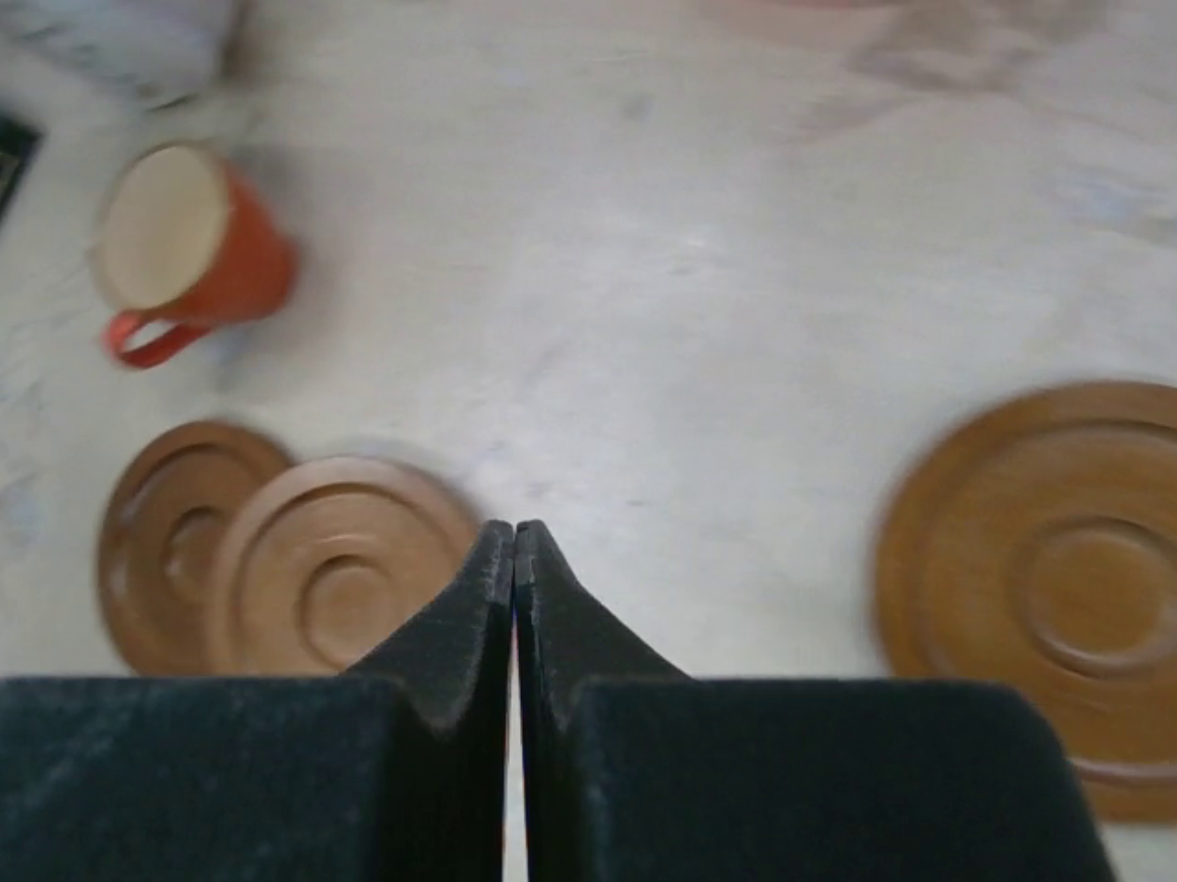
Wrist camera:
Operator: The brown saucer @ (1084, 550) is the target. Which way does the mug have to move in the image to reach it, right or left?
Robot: right
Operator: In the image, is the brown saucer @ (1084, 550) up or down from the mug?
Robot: down
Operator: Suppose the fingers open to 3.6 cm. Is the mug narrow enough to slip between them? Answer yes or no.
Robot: no
